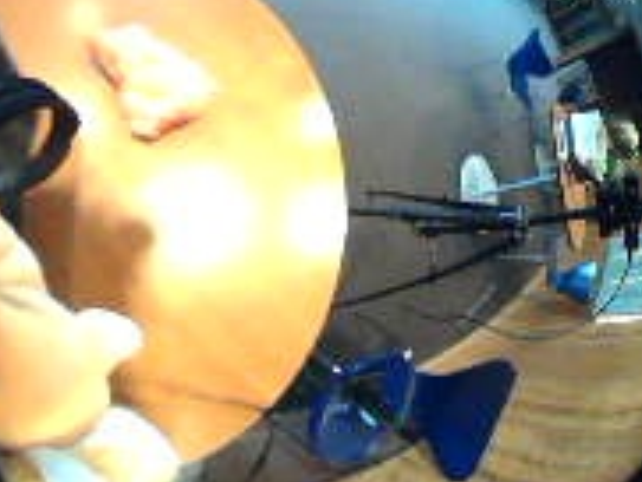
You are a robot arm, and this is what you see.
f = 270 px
Is the spot at [296, 264] nearer the camera than the spot at [360, 79], or is it the reverse?
1) the spot at [296, 264] 2) the spot at [360, 79]
Answer: 1) the spot at [296, 264]
Can you see whether the spot at [445, 86] or the spot at [54, 278] is farther from the camera?
1) the spot at [54, 278] 2) the spot at [445, 86]
Answer: 2) the spot at [445, 86]
How far away from the viewer does the spot at [452, 125] sit?
1) 14 feet 2) 6 feet 3) 9 feet
Answer: 2) 6 feet
how far is the spot at [445, 86] from the spot at [360, 79] in real life
1) 6 feet 2) 3 feet 3) 22 feet 4) 11 feet
Answer: 2) 3 feet
Taking 10 feet as the threshold, is the spot at [423, 334] beyond it from the camera?
1) Yes 2) No
Answer: 2) No
how far the spot at [54, 278] from the spot at [296, 264]
Round it.
Answer: 1 foot
